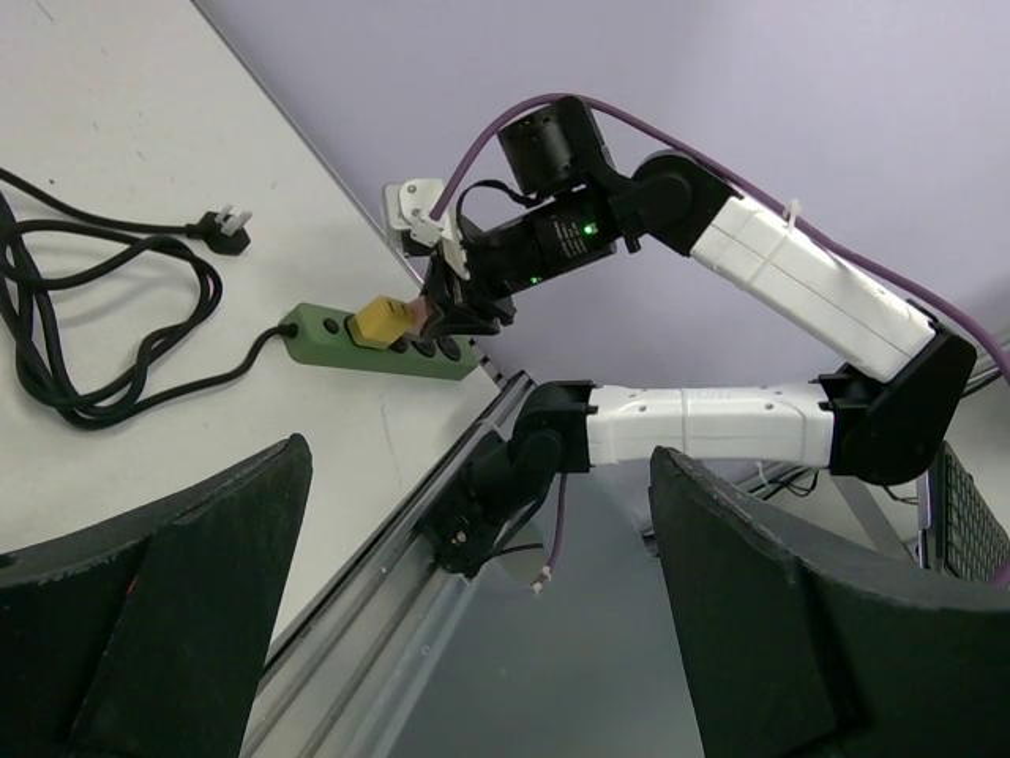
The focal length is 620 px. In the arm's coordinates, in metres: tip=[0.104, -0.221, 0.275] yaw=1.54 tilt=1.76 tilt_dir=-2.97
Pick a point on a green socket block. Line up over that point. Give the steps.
Green socket block: pixel (324, 343)
Where the gripper would land: below the image
Error right in the image ≈ 0.022 m
Error up in the image ≈ 0.338 m
Image right, in the arm's axes = (cos(yaw), sin(yaw)) = (cos(1.54), sin(1.54)) = (0.031, 1.000)
Image up, in the arm's axes = (-sin(yaw), cos(yaw)) = (-1.000, 0.031)
Move = error right * image right + error up * image up = 0.022 * (0.031, 1.000) + 0.338 * (-1.000, 0.031) = (-0.337, 0.032) m
Target = tip + move = (0.104, -0.221) + (-0.337, 0.032) = (-0.233, -0.189) m
Distance to move = sqrt((-0.337)^2 + 0.032^2) = 0.339 m
Lined up already (within 0.02 m)? 0.339 >= 0.02, so no
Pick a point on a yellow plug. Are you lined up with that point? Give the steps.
Yellow plug: pixel (384, 319)
Where the gripper would land: below the image
Error right in the image ≈ 0.048 m
Error up in the image ≈ 0.362 m
Image right, in the arm's axes = (cos(yaw), sin(yaw)) = (cos(1.54), sin(1.54)) = (0.031, 1.000)
Image up, in the arm's axes = (-sin(yaw), cos(yaw)) = (-1.000, 0.031)
Move = error right * image right + error up * image up = 0.048 * (0.031, 1.000) + 0.362 * (-1.000, 0.031) = (-0.361, 0.059) m
Target = tip + move = (0.104, -0.221) + (-0.361, 0.059) = (-0.257, -0.162) m
Distance to move = sqrt((-0.361)^2 + 0.059^2) = 0.366 m
Lined up (within 0.02 m)? 0.366 >= 0.02, so no
